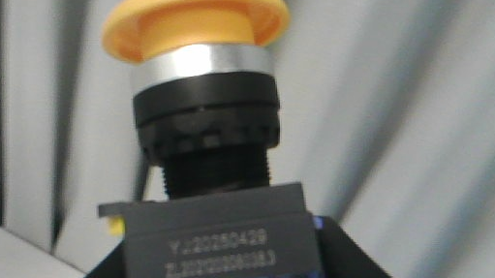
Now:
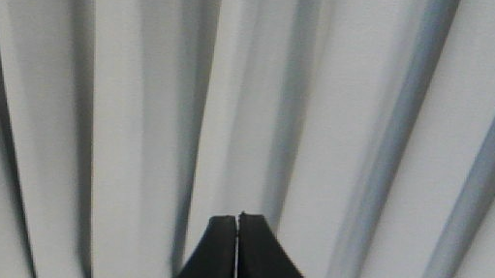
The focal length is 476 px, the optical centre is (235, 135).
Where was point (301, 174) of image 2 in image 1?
[484, 268]
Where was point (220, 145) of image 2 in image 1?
[395, 200]
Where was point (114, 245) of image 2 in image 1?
hidden
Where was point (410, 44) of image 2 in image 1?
out of view
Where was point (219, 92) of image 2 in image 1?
[420, 137]
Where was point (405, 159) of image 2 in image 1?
out of view
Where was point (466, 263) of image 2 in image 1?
out of view
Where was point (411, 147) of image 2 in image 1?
out of view
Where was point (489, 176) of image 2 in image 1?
out of view
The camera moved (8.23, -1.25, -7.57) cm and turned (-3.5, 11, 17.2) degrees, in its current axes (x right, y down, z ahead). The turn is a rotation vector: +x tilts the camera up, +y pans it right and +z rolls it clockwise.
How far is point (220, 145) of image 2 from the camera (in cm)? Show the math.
Same point in image 1: (395, 200)
Lens distortion: small
Without the rotation = (395, 200) rotated by (3.5, -11, -17.2) degrees = (306, 134)
Parallax in x = 306 - 220 = 86 px
Pixels from centre = 306 - 235 = 71 px
Depth = (focal length · move right - pixels from centre · move ahead) / parallax = (476 · 8.23 - 71 · (-7.57)) / 86 = (3917.48 - (-537.47)) / 86 = 4454.95 / 86 = 51.8 cm
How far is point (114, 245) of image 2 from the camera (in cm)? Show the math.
Same point in image 1: hidden, so can't triangulate
Depth ≈ 62.7 cm
